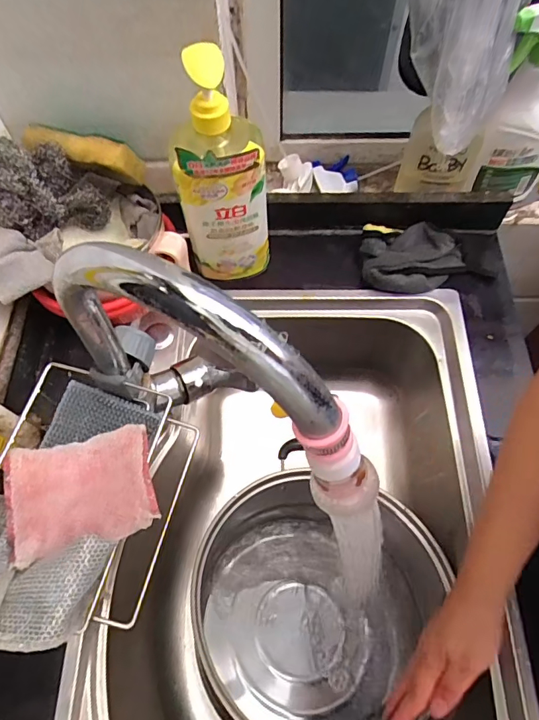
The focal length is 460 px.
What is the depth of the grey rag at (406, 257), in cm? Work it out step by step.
Endpoints: (360, 259), (463, 259)
Real size ≈ 13.1 cm
Size in the image = 463 - 360 = 103 px
Distance = focal length × real size / size in the image = 460 × 13.1 / 103 = 58.5 cm
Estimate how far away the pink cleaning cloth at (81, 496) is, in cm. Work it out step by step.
Endpoints: (5, 513), (152, 483)
Real size ≈ 11.2 cm
Size in the image = √((152 - 5)² + (513 - 483)²) = 150 px
Distance = focal length × real size / size in the image = 460 × 11.2 / 150 = 34.3 cm
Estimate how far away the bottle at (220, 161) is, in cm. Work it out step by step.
Endpoints: (212, 42), (223, 281)
Real size ≈ 25.3 cm
Size in the image = √((223 - 212)² + (281 - 42)²) = 239 px
Distance = focal length × real size / size in the image = 460 × 25.3 / 239 = 48.7 cm
